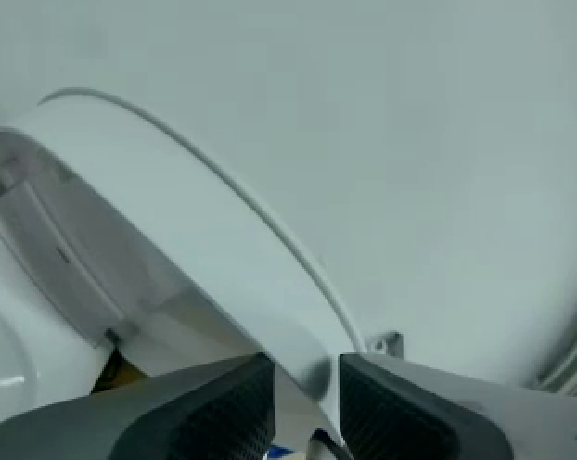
**If I'm looking through this camera, how far away is the point at (468, 225) in centimetres?**
89.5 centimeters

**how far apart the point at (487, 230) and the point at (468, 225)
[centimetres]**
10.7 centimeters

**depth from camera for the point at (537, 256)
[centimetres]**
103.9 centimeters

**What's the distance from my viewpoint to the point at (373, 216) in centimetres?**
84.4 centimeters

